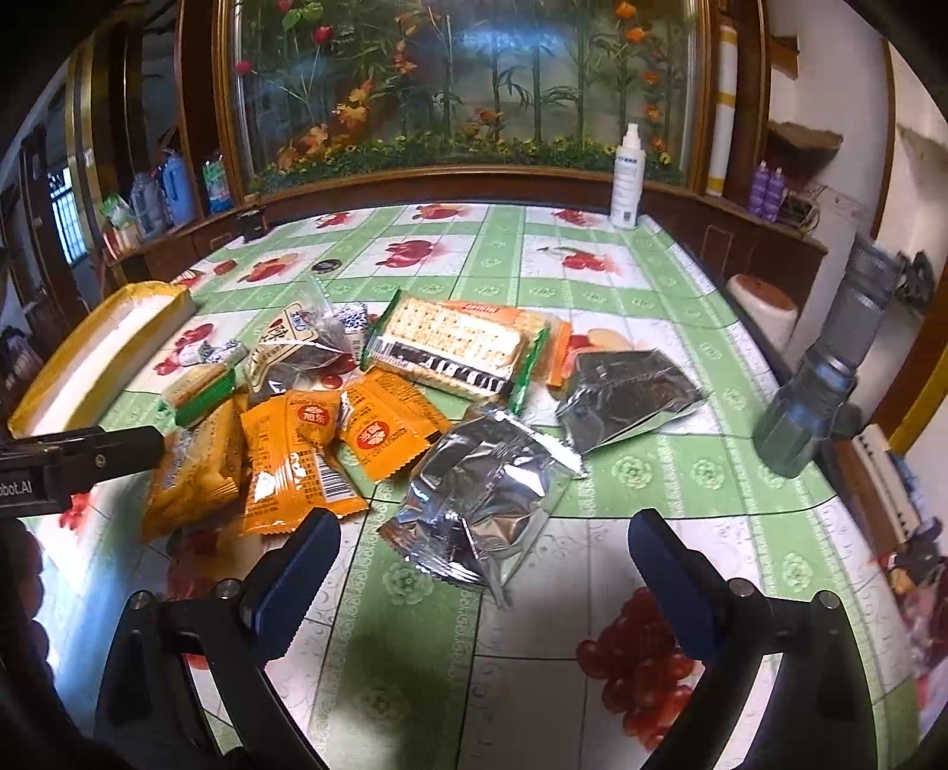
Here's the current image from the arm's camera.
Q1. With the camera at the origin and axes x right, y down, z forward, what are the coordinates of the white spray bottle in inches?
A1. (8.3, -13.3, 17.0)

